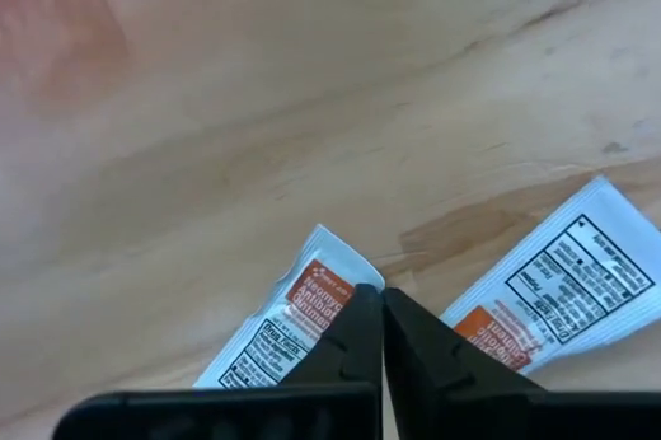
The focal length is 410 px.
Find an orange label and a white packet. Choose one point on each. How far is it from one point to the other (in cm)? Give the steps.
Orange label: at (478, 328), depth ≈ 10.5 cm
White packet: at (594, 277), depth ≈ 9.6 cm
Gap across the image ≈ 2.8 cm
Depth gap = 10.5 − 9.6 = 0.9 cm
Straight-line distance = √(gap across the image² + depth gap²) = √(2.8² + 0.9²) = 2.9 cm
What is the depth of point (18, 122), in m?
0.124
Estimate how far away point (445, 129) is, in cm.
9.8
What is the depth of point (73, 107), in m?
0.119
